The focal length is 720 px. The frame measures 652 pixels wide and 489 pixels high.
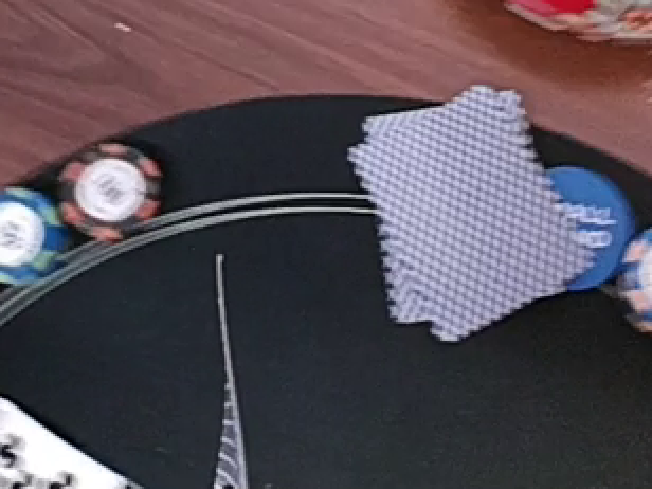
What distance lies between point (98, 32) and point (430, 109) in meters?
0.160

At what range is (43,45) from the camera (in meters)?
0.318

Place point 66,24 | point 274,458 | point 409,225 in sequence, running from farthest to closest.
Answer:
point 66,24 → point 409,225 → point 274,458

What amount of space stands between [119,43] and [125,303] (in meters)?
0.126

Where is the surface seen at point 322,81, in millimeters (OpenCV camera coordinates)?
(-1, -69, 298)

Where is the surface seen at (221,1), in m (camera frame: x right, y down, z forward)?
(-0.048, -0.112, 0.316)

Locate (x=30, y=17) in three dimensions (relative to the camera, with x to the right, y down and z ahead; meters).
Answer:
(-0.147, -0.112, 0.325)

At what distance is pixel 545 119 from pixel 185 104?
152mm

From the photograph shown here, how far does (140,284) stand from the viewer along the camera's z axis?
0.896 ft

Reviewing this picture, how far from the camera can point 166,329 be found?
0.267 m

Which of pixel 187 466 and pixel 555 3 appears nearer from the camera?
pixel 187 466

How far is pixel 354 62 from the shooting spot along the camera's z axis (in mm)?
299

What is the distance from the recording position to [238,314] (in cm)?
26.7

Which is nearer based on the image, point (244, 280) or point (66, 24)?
point (244, 280)

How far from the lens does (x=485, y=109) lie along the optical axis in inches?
10.85

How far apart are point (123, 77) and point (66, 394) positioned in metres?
0.143

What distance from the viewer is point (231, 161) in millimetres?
287

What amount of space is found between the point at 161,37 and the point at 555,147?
0.593ft

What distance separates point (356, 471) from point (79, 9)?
0.247 meters

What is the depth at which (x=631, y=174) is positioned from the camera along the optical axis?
0.269m

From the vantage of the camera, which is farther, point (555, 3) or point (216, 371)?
point (555, 3)

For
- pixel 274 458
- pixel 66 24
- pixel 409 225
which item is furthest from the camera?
pixel 66 24

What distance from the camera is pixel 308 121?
29.0cm
